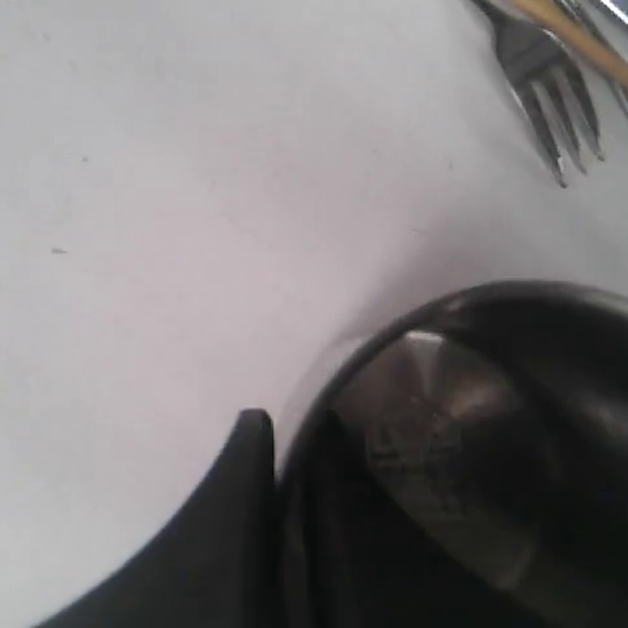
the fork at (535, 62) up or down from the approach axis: up
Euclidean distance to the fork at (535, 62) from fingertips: 15.1 cm
